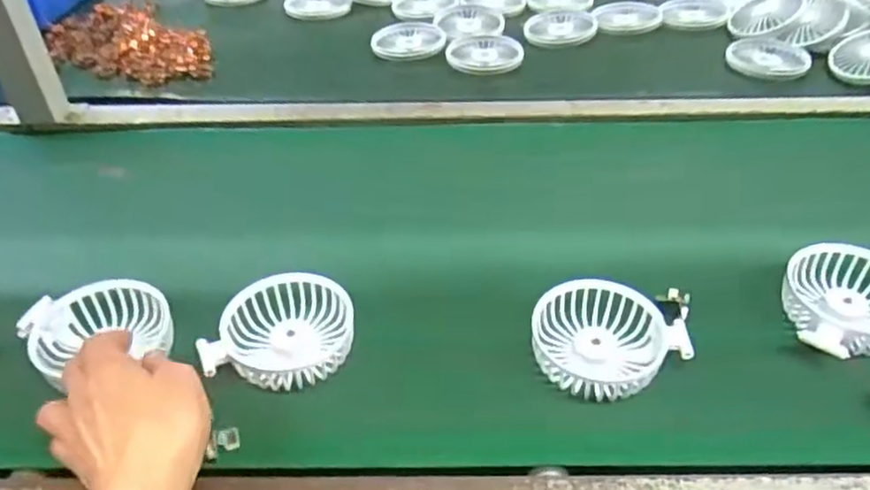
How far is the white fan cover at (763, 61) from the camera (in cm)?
78.3
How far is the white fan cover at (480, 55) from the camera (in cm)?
79.6
